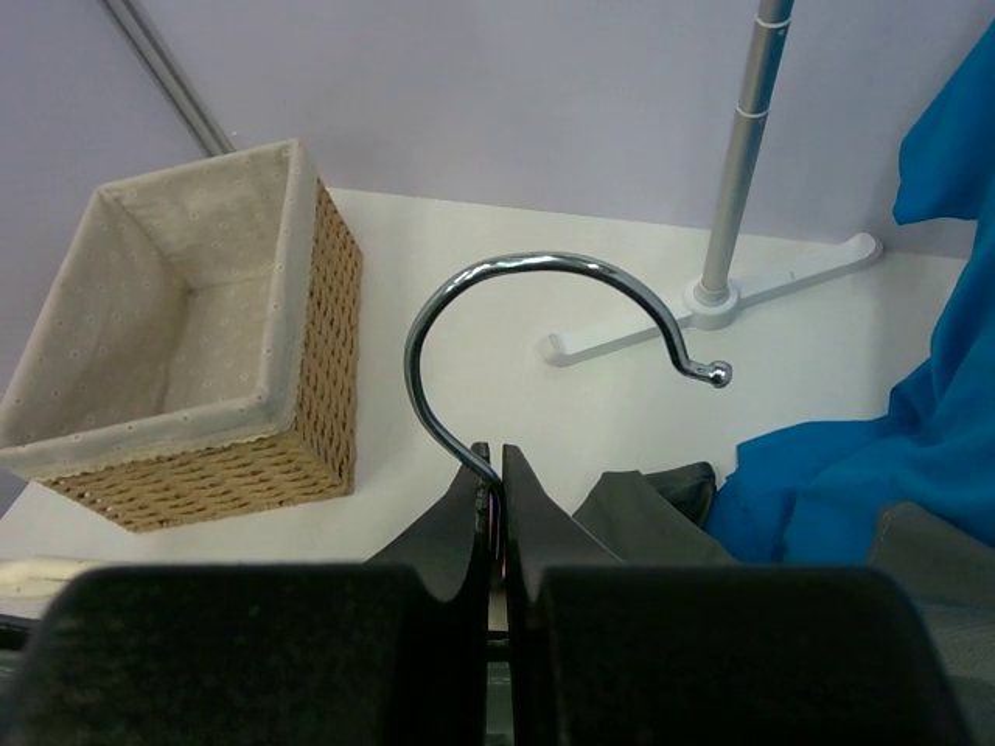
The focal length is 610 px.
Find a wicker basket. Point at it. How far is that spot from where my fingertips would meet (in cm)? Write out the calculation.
Where the fingertips would meet: at (496, 459), depth: about 14.9 cm
Wicker basket: at (181, 392), depth: about 71.7 cm
Ahead = object depth - fingertip depth = 71.7 - 14.9 = 56.8 cm
Right of the fingertips: about -38.0 cm
Down from the fingertips: about -0.4 cm
Distance = sqrt(ahead^2 + right^2 + down^2) = sqrt(56.8^2 + (-38.0)^2 + (-0.4)^2) = 68.3 cm
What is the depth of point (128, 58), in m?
0.742
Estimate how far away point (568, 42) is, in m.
0.584
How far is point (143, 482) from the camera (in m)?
0.557
